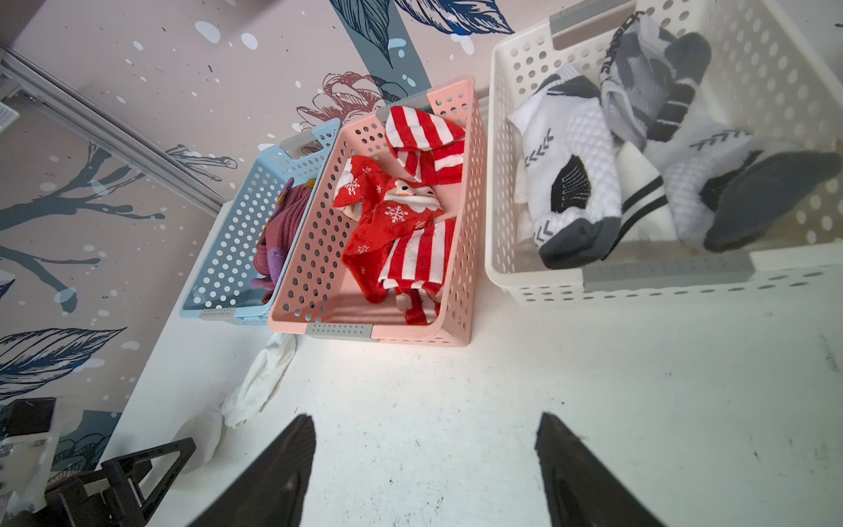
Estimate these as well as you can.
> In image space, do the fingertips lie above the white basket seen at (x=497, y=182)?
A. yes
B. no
B.
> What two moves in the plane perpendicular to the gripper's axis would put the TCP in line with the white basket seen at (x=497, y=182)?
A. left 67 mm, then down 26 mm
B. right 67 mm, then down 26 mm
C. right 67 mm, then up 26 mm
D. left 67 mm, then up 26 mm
C.
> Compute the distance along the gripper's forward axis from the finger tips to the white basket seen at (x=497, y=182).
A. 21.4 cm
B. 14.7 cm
A.
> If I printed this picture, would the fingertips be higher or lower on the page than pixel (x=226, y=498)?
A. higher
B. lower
A.
